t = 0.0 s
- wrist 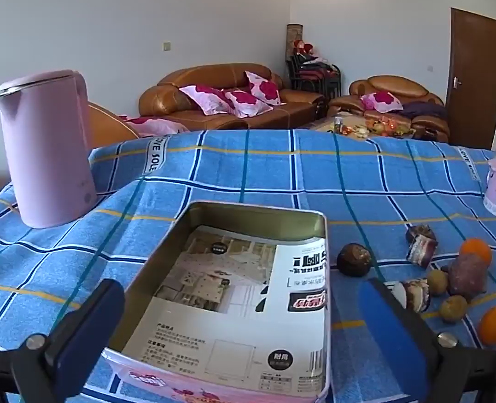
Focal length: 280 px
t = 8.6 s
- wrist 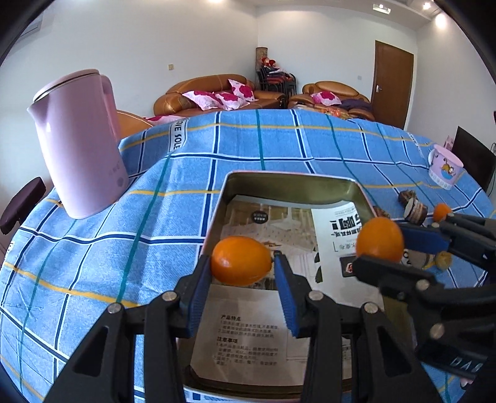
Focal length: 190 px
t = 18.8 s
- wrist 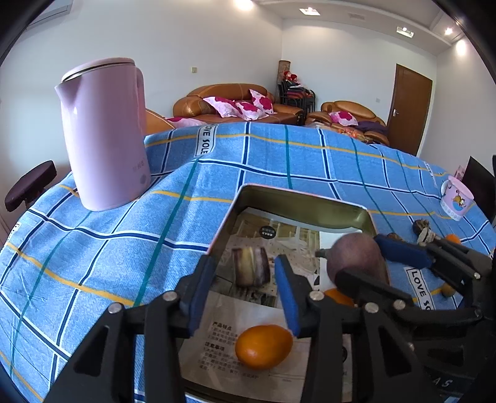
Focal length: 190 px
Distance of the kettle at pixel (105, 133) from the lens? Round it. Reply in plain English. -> The camera is 7 inches from the kettle at pixel (105, 133).
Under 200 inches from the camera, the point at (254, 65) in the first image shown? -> yes
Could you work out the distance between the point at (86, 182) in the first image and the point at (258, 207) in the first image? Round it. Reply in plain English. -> They're about 10 inches apart.
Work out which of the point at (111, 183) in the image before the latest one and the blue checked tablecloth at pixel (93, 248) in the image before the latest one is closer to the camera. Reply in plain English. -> The blue checked tablecloth at pixel (93, 248) in the image before the latest one is closest.
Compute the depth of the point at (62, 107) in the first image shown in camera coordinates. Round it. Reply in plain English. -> Close to 12 inches.
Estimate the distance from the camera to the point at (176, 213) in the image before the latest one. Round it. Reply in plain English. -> That's 9 inches.
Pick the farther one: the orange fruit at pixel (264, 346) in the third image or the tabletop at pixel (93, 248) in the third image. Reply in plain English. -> I'd go with the tabletop.
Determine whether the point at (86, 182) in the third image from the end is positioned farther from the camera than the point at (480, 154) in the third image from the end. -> no
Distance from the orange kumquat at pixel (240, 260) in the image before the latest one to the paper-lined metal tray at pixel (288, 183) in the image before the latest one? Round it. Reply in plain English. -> ~5 inches
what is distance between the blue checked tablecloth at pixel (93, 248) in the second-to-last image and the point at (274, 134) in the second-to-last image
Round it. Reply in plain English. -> About 13 inches.
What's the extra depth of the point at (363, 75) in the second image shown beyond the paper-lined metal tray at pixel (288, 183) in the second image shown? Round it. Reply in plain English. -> 90 inches behind.
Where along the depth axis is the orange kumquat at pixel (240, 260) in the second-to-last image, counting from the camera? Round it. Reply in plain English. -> Looks like 4 inches.
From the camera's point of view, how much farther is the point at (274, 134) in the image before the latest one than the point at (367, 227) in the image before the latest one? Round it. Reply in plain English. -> I'd say 9 inches.
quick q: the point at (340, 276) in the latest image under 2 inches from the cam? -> no
